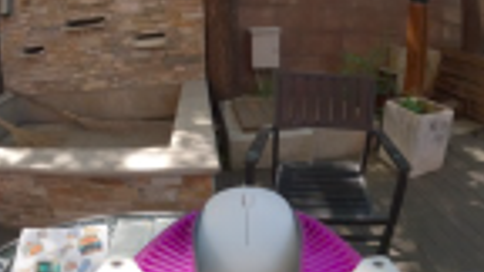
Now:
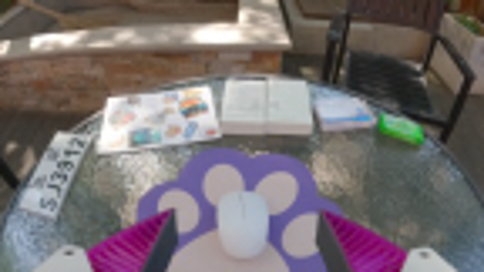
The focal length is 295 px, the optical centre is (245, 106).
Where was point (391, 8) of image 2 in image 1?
[319, 114]
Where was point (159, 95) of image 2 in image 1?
[64, 230]
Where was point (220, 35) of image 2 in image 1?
[150, 160]
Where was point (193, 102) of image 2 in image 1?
[90, 240]
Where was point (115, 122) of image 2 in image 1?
[26, 252]
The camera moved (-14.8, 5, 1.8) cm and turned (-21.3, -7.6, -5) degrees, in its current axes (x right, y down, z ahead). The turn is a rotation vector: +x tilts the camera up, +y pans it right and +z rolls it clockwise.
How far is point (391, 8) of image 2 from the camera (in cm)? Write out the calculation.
In image 1: (319, 114)
Lens distortion: too large to triangulate
Depth by eye: about 121.1 cm
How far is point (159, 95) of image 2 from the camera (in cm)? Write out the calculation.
In image 1: (64, 230)
Lens distortion: too large to triangulate
Depth by eye: about 56.4 cm
